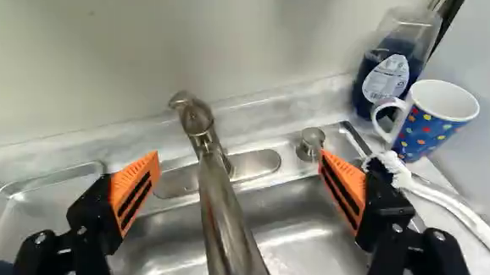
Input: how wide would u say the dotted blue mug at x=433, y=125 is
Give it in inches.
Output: 3.8 inches
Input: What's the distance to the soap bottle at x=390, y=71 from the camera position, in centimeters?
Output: 34.1 centimeters
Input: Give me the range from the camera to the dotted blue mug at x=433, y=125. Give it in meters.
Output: 0.300 meters
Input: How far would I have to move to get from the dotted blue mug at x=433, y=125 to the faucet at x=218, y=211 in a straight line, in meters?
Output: 0.342 meters
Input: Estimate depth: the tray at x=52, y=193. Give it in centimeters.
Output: 42.6 centimeters
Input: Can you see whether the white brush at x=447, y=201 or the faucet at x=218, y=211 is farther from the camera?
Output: the white brush
